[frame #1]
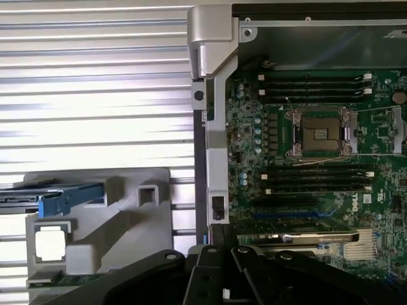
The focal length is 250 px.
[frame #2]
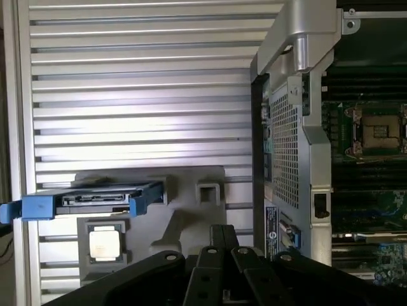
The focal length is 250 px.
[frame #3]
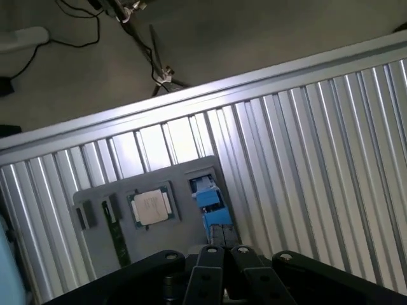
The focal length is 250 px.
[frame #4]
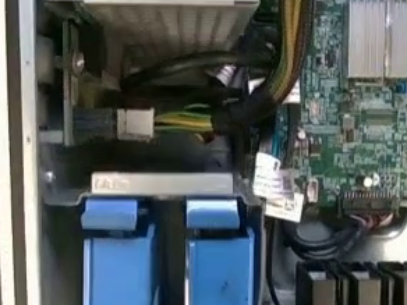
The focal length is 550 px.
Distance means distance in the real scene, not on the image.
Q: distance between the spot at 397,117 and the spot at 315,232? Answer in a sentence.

The spot at 397,117 and the spot at 315,232 sit about 8.1 cm from each other.

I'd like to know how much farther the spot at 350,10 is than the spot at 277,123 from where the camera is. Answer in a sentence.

With the spot at 277,123 set to zero depth, the spot at 350,10 sits at 3.9 cm.

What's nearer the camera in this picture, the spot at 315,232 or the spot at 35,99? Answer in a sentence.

Of the spot at 315,232 and the spot at 35,99, the one in front from the camera's view is the spot at 35,99.

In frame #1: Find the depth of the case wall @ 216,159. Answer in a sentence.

The depth of the case wall @ 216,159 is 20.6 cm.

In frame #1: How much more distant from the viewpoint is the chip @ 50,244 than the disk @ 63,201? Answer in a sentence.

The range offset of the chip @ 50,244 beyond the disk @ 63,201 is 11.4 cm.

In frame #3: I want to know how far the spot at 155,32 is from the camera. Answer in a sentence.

The depth at the spot at 155,32 is 115.3 cm.

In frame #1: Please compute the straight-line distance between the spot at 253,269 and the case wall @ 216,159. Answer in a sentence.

Going straight from the spot at 253,269 to the case wall @ 216,159 covers 12.2 cm.

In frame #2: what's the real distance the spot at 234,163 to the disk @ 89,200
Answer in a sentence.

As the crow flies, the spot at 234,163 to the disk @ 89,200 is 21.2 cm.

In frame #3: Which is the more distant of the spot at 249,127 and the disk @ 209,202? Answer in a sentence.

Of the two, the spot at 249,127 and the disk @ 209,202, the farther is the spot at 249,127.

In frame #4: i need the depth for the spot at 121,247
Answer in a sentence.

Along the camera's viewing axis, the spot at 121,247 is 17.4 cm out.

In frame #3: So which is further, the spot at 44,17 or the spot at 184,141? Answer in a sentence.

In terms of distance to the camera, between the spot at 44,17 and the spot at 184,141 the larger belongs to the spot at 44,17.

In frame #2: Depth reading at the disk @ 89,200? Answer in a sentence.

The depth at the disk @ 89,200 is 21.6 cm.

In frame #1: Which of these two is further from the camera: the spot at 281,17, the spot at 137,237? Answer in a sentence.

Of the spot at 281,17 and the spot at 137,237, the more distant from the viewpoint is the spot at 137,237.

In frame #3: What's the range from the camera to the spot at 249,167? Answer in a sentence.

Relative to the camera, the spot at 249,167 sits at a depth of 34.9 cm.

